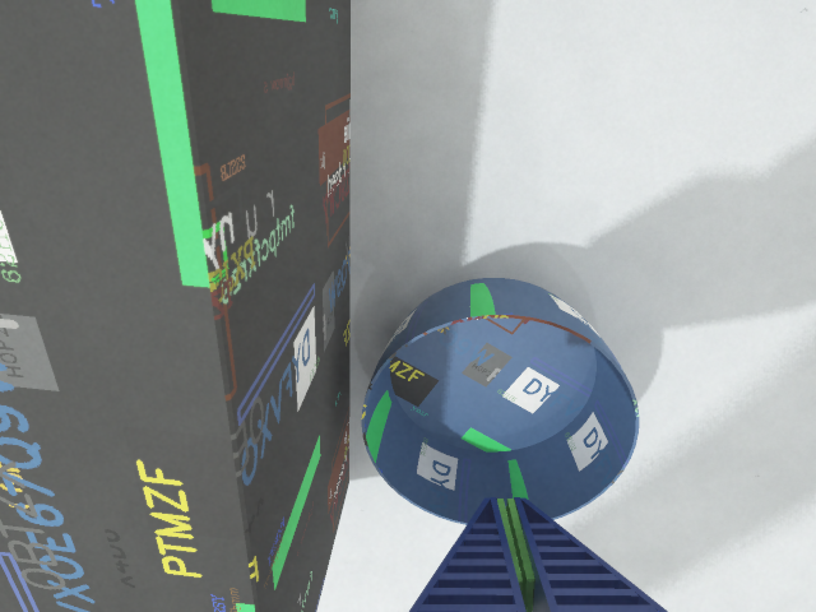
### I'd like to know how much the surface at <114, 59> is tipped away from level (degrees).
About 0 degrees.

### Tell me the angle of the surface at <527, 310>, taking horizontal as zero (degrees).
About 88 degrees.

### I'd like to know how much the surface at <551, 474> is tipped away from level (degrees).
About 82 degrees.

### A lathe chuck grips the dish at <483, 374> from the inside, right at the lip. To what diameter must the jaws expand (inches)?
About 4in.

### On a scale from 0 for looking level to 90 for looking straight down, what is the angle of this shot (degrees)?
About 62 degrees.

